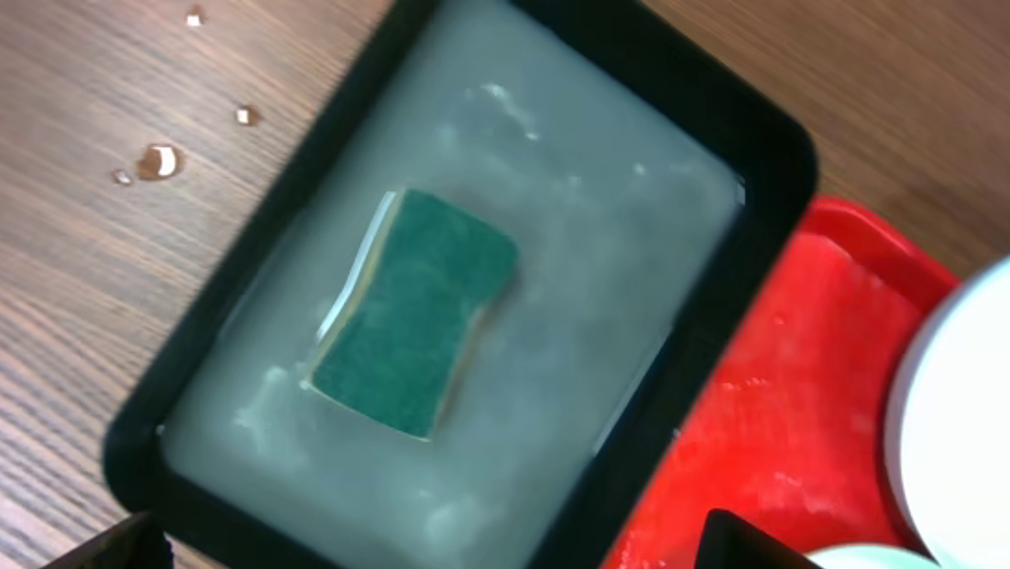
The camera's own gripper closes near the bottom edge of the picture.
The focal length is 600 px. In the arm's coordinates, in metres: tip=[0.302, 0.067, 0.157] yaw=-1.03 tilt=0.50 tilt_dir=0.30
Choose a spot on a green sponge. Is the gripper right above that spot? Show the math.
Green sponge: pixel (440, 258)
Spot straight below the gripper: (384, 427)
Offset right in the image ≈ 0.020 m
Offset up in the image ≈ 0.067 m
Image right, in the arm's axes = (cos(yaw), sin(yaw)) = (cos(-1.03), sin(-1.03)) = (0.515, -0.857)
Image up, in the arm's axes = (-sin(yaw), cos(yaw)) = (0.857, 0.515)
Move = offset right × image right + offset up × image up = 0.020 × (0.515, -0.857) + 0.067 × (0.857, 0.515) = (0.068, 0.017) m
New position = tip + move = (0.302, 0.067) + (0.068, 0.017) = (0.370, 0.084) m
Length of the move = √(0.068² + 0.017²) = 0.070 m
Lined up (within 0.02 m)? 0.070 ≥ 0.02, so no
